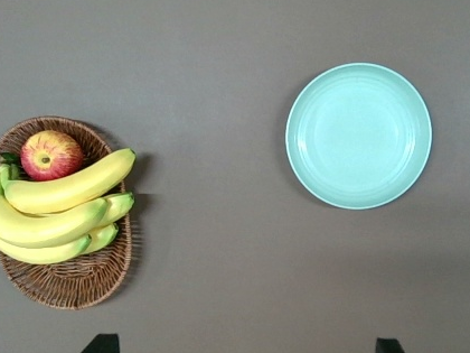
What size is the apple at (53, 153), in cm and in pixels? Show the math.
True size ≈ 7.4 cm
Edge pixels: (22, 161), (79, 147)
Size in pixels = √((79 − 22)² + (161 − 147)²) = 59 px
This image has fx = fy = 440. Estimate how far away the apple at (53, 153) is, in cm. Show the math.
Distance from the camera = focal length × true size / size in pixels = 440 × 7.4 / 59 = 55.2 cm
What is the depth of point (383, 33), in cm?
60.0
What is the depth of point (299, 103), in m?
0.60
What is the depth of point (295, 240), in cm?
64.0
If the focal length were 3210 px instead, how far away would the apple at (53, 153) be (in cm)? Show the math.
Distance from the camera = focal length × true size / size in pixels = 3210 × 7.4 / 59 = 402.6 cm
